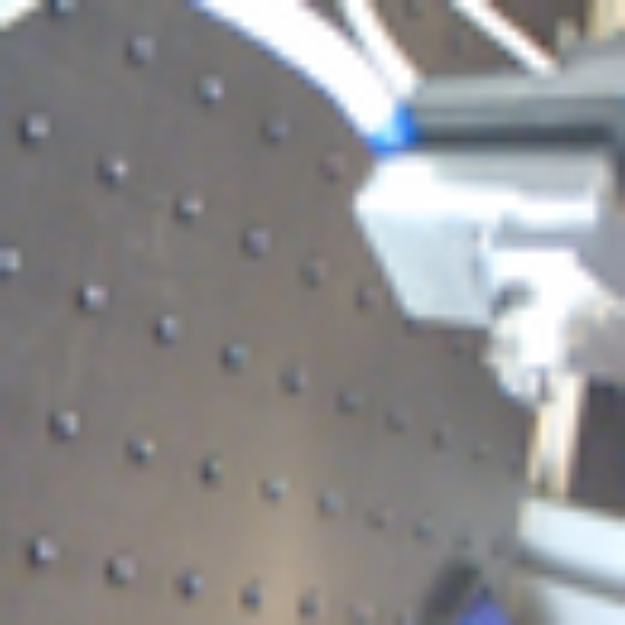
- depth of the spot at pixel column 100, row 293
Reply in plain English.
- Around 25.7 centimetres.
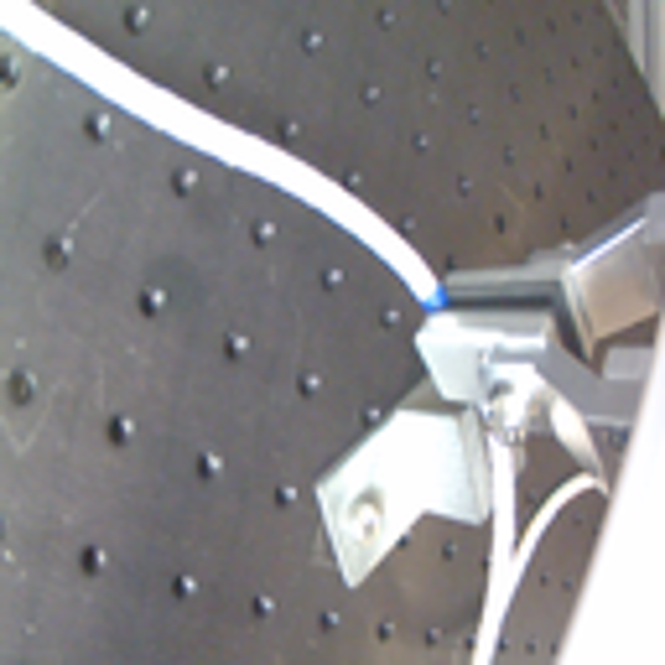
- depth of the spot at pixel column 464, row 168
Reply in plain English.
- Around 20.4 centimetres.
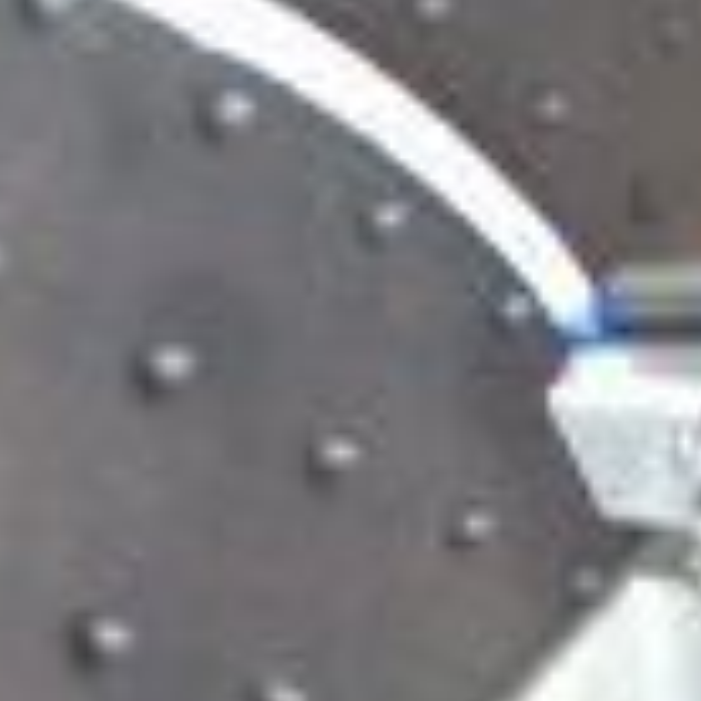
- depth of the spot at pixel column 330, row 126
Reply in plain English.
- Around 14.0 centimetres.
